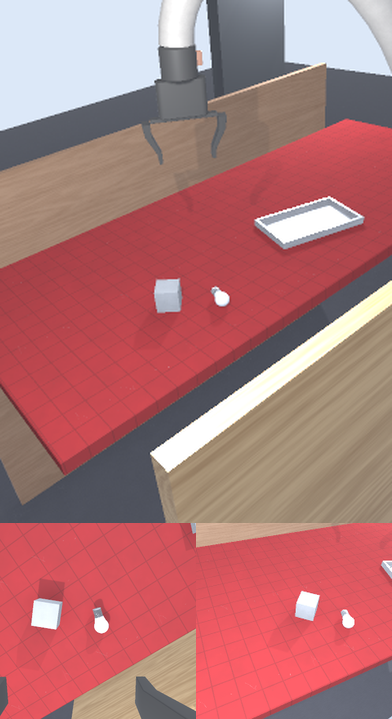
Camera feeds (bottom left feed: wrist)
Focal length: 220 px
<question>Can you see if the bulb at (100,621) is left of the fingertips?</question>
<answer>Nope.</answer>
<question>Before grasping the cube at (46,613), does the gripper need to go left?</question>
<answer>Yep.</answer>
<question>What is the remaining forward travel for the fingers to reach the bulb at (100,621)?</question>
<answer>27.3 cm.</answer>
